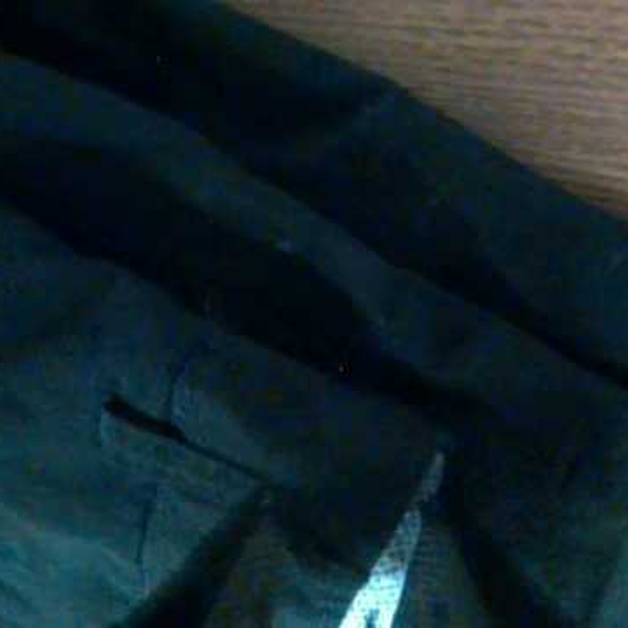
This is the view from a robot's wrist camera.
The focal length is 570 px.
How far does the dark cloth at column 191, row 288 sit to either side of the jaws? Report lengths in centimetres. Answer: Left by 3.8 cm.
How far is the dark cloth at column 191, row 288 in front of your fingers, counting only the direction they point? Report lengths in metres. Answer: Approximately 0.055 m.
